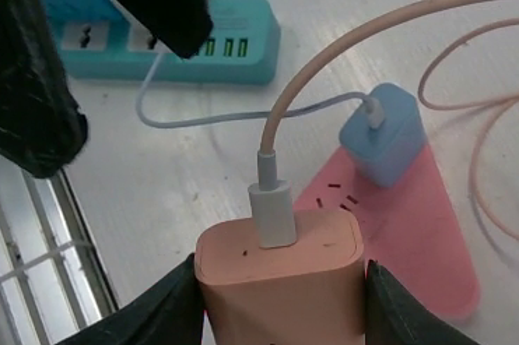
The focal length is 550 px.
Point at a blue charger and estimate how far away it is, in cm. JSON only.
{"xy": [384, 152], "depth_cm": 27.8}
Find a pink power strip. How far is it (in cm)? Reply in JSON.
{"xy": [411, 233], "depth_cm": 30.1}
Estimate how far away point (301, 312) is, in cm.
13.5
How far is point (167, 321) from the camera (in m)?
0.105
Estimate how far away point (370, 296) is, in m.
0.130
